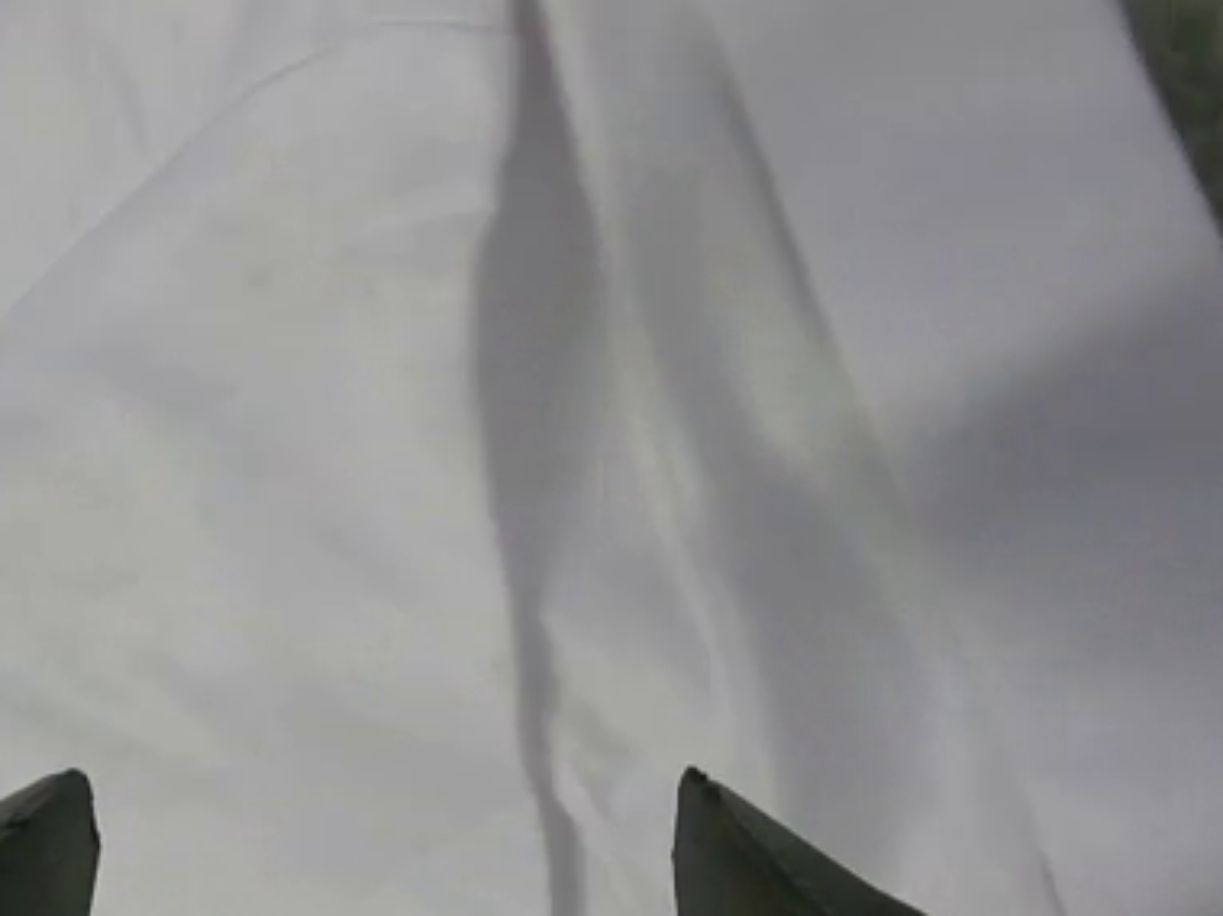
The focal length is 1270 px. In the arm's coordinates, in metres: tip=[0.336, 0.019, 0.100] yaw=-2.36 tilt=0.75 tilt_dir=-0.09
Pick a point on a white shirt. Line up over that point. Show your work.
White shirt: pixel (434, 469)
Spot straight below the gripper: (670, 612)
Gap right in the picture: about -0.048 m
Gap up in the picture: about 0.021 m
Picture right, in the arm's axes = (cos(yaw), sin(yaw)) = (cos(-2.36), sin(-2.36)) = (-0.710, -0.704)
Picture up, in the arm's axes = (-sin(yaw), cos(yaw)) = (0.704, -0.710)
Move = gap right * picture right + gap up * picture up = -0.048 * (-0.710, -0.704) + 0.021 * (0.704, -0.710) = (0.049, 0.019) m
New position = tip + move = (0.336, 0.019) + (0.049, 0.019) = (0.385, 0.038) m
Length of the move = sqrt(0.049^2 + 0.019^2) = 0.053 m
Lined up before moving (within 0.02 m)? 0.053 >= 0.02, so no
